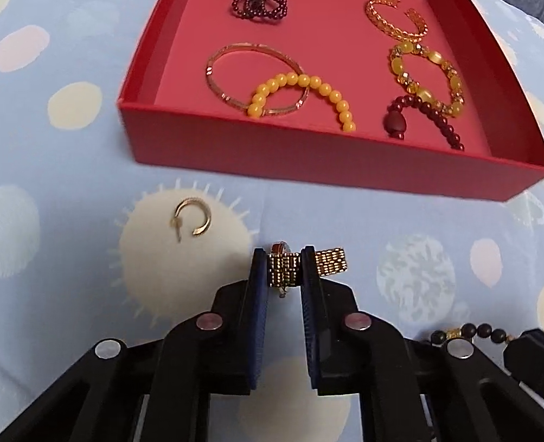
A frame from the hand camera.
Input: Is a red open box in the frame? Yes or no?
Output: Yes.
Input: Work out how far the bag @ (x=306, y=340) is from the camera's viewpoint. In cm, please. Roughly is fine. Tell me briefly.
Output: I can't see the bag here.
